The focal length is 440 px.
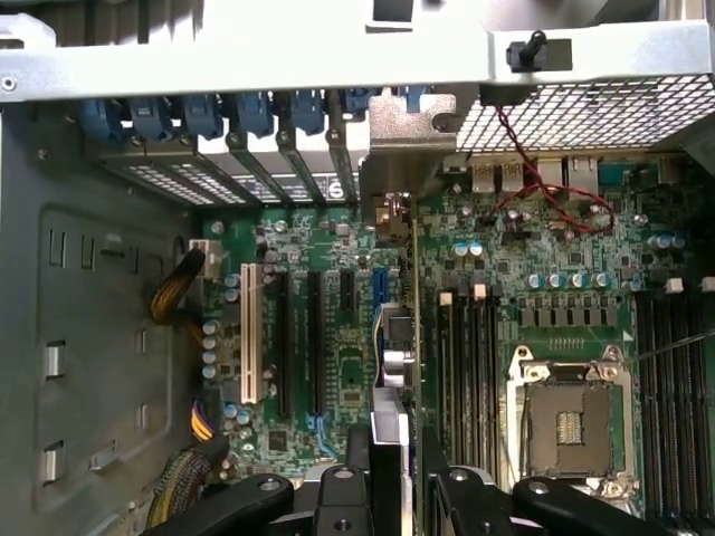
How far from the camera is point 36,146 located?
0.157 meters

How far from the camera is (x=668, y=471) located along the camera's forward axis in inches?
10.43

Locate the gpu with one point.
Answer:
(408, 144)

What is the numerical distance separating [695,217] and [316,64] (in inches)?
10.53

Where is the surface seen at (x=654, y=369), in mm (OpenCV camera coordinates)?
(185, 60, 270)

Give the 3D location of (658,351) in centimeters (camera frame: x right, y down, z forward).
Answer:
(16.5, 4.3, 23.8)

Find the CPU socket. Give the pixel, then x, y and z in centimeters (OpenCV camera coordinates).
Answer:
(570, 419), at (13.3, 9.1, 27.1)

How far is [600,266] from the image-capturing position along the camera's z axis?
0.906 feet

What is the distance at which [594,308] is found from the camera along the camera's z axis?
0.899 feet

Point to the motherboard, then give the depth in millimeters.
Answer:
[358, 385], 279 millimeters

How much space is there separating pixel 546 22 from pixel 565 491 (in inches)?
12.44

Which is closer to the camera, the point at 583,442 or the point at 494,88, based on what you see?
the point at 494,88

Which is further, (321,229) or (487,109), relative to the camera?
(321,229)

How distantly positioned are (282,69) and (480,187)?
0.541 feet

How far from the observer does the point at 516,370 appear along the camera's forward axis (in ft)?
0.899

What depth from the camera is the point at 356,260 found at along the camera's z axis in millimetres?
283

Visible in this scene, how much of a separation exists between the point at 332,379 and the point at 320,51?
0.199 metres

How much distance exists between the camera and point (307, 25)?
314mm

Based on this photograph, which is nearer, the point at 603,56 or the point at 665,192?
the point at 603,56

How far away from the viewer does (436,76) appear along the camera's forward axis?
13.3cm
